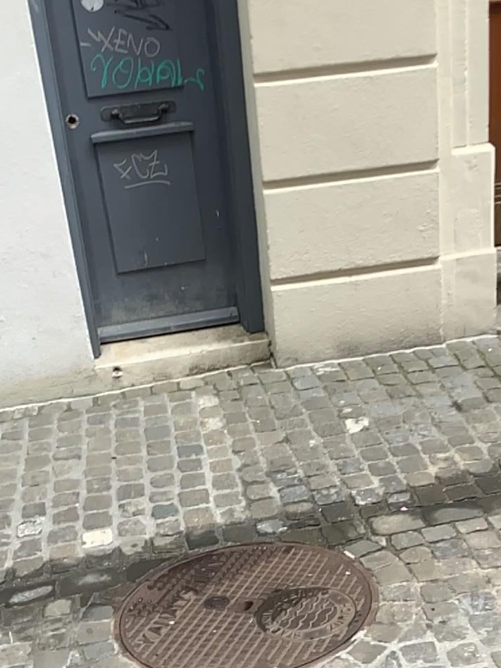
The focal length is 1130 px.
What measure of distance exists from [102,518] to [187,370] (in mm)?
1056

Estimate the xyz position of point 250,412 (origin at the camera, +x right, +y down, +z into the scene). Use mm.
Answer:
(1, 288, 4108)

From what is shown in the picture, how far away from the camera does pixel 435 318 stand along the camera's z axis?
4553mm

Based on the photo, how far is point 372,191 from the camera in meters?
4.31

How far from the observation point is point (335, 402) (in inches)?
162

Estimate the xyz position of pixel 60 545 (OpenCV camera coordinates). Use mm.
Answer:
(-579, 643, 3413)

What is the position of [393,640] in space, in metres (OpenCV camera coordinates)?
(0.35, 0.76, 2.73)

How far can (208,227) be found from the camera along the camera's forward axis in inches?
179

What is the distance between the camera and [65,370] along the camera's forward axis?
443 cm

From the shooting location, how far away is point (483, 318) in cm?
462

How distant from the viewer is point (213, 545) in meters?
3.32

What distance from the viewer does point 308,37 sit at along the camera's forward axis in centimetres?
409

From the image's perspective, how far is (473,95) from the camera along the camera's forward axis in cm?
432
